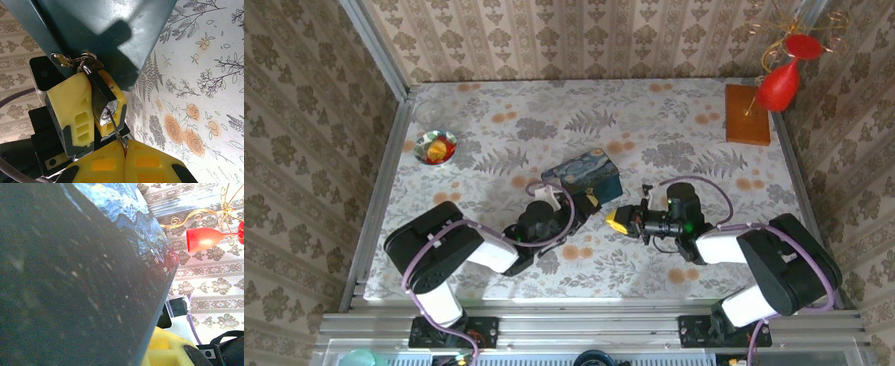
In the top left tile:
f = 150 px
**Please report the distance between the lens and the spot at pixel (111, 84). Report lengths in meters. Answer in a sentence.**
The camera sees the spot at pixel (111, 84) at a depth of 0.112 m.

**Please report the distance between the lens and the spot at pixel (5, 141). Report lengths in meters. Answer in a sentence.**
The camera sees the spot at pixel (5, 141) at a depth of 0.683 m.

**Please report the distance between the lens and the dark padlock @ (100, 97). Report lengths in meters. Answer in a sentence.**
The camera sees the dark padlock @ (100, 97) at a depth of 0.100 m.

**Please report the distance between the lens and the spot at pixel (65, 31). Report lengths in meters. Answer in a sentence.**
The camera sees the spot at pixel (65, 31) at a depth of 0.088 m.

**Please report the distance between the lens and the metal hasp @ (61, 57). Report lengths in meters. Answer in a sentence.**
The camera sees the metal hasp @ (61, 57) at a depth of 0.105 m.

